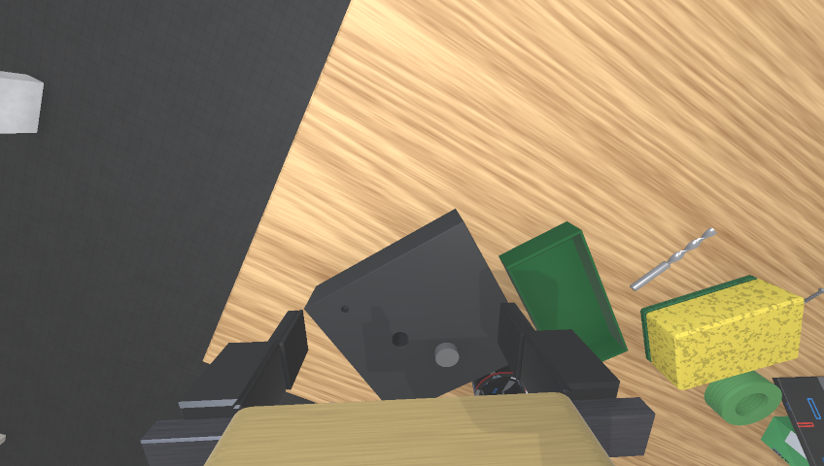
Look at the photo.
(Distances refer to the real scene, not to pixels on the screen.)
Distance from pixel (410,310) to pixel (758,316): 0.28 m
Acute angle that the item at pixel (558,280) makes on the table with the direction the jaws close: 61 degrees
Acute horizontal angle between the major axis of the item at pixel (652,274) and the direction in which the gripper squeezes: 44 degrees
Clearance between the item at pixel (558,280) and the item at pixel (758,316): 0.03 m
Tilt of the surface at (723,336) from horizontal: 0 degrees
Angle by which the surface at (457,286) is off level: 0 degrees
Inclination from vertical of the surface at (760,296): 0 degrees
